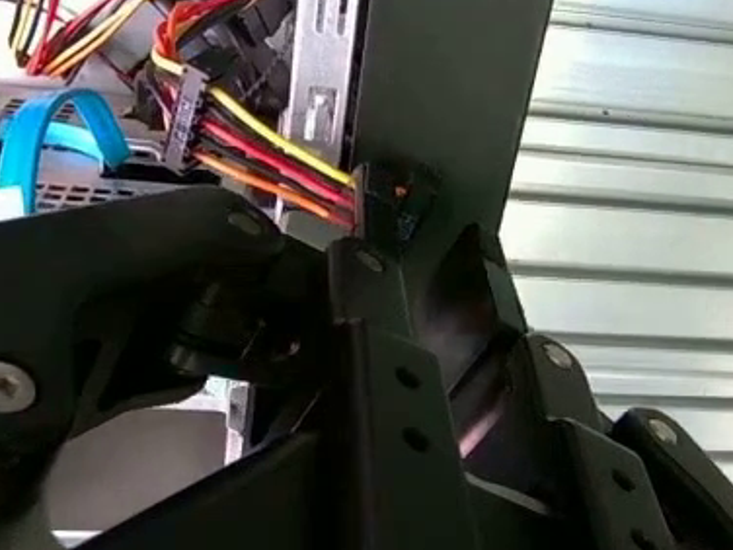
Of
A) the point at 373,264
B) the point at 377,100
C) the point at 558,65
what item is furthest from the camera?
the point at 558,65

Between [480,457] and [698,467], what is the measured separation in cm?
3.3

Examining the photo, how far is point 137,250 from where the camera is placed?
97 mm

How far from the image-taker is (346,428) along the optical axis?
8.4cm

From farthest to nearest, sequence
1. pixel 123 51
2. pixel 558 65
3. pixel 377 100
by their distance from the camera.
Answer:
pixel 558 65
pixel 123 51
pixel 377 100

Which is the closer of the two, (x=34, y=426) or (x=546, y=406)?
(x=34, y=426)

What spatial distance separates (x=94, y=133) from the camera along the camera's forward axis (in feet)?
0.716

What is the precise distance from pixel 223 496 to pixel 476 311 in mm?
77

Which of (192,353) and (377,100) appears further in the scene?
(377,100)

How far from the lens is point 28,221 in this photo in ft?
0.297

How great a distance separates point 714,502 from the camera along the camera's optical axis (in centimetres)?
10.8

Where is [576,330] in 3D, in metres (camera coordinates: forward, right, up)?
(0.409, 0.111, -0.030)

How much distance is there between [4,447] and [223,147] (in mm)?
102

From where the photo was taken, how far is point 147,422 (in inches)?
11.26

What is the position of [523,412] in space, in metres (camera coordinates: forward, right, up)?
(0.115, 0.024, -0.021)

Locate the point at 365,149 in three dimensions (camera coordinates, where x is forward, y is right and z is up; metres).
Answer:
(0.161, 0.000, 0.026)

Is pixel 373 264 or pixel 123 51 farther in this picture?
pixel 123 51

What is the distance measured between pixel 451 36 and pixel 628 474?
9.2 centimetres

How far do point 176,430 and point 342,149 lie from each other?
0.520 ft

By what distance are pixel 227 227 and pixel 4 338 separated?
43 mm

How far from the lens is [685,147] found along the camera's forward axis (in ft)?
1.189

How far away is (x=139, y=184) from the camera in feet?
0.782

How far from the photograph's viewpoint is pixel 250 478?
0.259 feet
